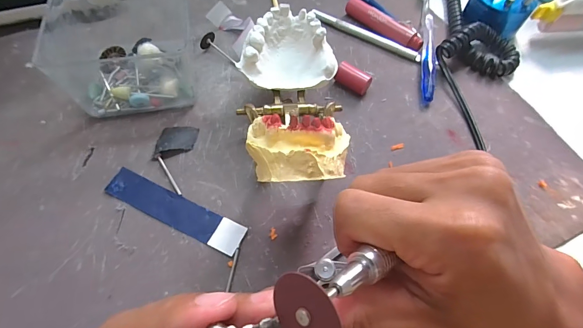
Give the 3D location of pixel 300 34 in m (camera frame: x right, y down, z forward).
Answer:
(0.007, -0.101, 0.250)

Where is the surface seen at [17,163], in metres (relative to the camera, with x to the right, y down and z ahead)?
(-0.199, 0.000, 0.240)

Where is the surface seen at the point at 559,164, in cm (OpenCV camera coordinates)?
(21.4, 0.1, 25.6)

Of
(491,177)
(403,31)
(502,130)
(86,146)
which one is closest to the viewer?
(491,177)

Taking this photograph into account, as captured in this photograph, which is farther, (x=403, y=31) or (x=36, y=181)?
(x=403, y=31)

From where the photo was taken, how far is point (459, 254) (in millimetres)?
110

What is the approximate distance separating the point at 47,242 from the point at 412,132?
273 mm

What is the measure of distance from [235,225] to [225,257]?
2.2 cm

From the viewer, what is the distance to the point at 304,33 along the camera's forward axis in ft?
0.81

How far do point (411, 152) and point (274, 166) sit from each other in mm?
137

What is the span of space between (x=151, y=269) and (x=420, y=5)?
361 millimetres

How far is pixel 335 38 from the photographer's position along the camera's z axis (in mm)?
319

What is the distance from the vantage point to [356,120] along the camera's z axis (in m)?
0.27

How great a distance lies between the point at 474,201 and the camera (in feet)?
0.39

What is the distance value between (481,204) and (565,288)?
0.09 meters

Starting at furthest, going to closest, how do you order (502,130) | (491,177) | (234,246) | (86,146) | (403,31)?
(403,31) → (502,130) → (86,146) → (234,246) → (491,177)

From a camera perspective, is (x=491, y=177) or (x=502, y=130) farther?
(x=502, y=130)

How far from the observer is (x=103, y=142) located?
0.25 meters

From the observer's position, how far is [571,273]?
0.535ft

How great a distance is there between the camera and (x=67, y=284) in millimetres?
199

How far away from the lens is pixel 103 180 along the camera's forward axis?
9.23 inches

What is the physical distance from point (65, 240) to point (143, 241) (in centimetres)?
4.9

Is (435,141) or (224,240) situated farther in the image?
(435,141)
